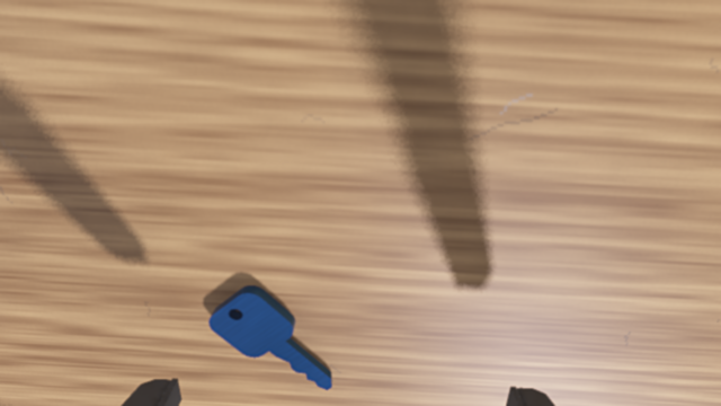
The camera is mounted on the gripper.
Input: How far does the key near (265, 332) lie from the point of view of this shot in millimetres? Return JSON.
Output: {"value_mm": 111}
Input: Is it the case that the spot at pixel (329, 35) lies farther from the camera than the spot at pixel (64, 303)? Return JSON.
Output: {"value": false}
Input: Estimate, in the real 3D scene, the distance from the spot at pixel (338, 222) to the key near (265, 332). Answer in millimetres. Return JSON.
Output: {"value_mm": 39}
